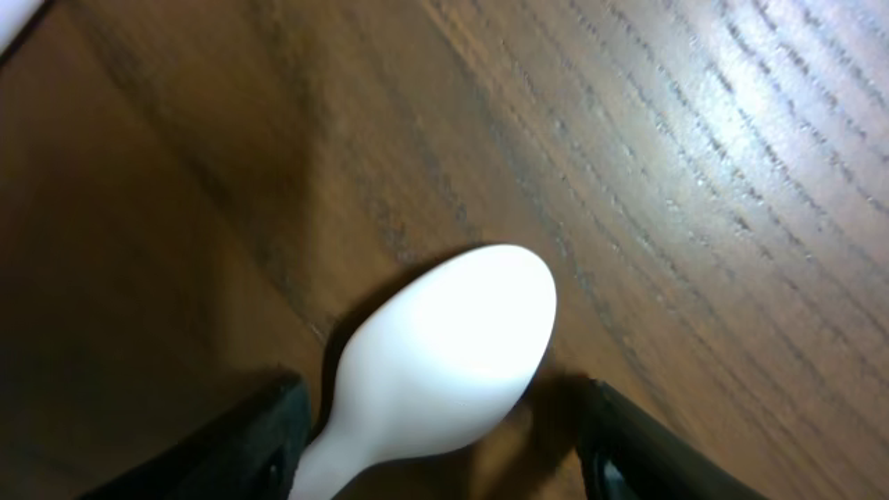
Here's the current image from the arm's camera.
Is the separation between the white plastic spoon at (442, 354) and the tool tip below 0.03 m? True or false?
true

